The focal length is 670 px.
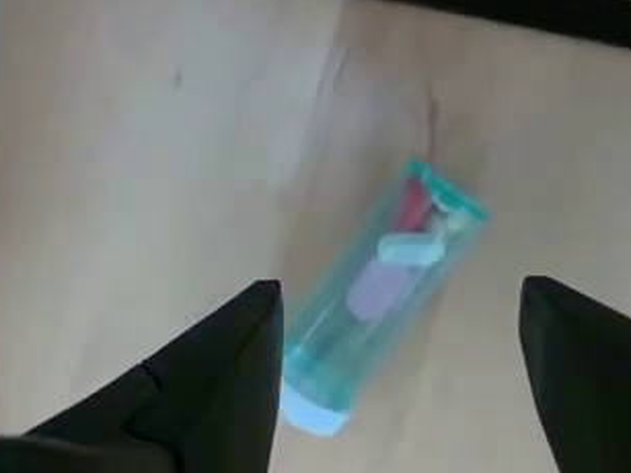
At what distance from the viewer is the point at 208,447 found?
69mm

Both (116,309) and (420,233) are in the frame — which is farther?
(116,309)

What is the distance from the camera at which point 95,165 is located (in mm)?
178

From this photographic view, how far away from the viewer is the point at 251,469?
8.7 cm

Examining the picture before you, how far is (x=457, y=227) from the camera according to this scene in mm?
155

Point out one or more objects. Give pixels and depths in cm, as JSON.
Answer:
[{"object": "pale green bottle", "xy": [379, 295], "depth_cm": 16.4}]

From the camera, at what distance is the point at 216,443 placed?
7.2 centimetres

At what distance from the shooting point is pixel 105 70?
0.571 feet

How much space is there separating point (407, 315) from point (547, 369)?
0.073 m

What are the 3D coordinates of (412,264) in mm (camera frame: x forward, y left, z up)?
(156, -23, -6)

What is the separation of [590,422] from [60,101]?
5.96 inches

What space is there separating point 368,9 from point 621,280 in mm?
89

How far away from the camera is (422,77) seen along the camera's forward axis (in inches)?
6.26

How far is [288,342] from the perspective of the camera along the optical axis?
16.6 cm

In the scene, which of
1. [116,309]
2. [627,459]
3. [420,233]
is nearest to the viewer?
[627,459]

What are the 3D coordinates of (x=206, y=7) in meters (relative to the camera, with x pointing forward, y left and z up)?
(0.167, 0.028, 0.058)

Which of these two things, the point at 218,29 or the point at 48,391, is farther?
the point at 48,391

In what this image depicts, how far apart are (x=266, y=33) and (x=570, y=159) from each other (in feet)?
0.264
